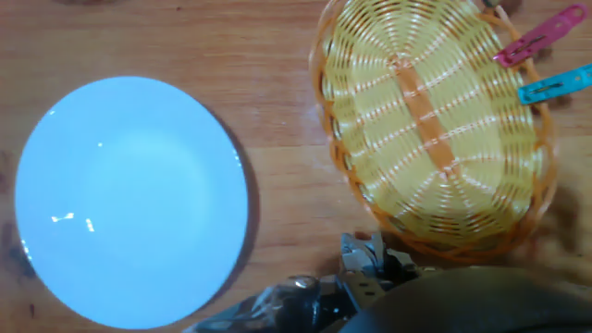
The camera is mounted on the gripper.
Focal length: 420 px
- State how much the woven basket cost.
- I can't tell the basket's price from the photo.
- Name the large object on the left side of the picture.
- It is a round, glossy plate that looks white with a bluish tint.
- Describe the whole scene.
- A pale round plate and an oval woven basket sit on a wooden surface. A pink peg and a teal peg are at the right edge of the basket. Part of a dark gripper shows at the bottom of the view.
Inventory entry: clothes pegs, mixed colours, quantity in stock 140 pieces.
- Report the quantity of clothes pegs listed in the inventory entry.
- The entry lists 140 pieces in stock.
- How far into the scene is the white plate at (x=125, y=200), counting from the camera?
- 36.7 centimetres
- Check if the spot at (x=138, y=157) is closer to camera than the teal peg at (x=554, y=85). Reply YES or NO.
- NO
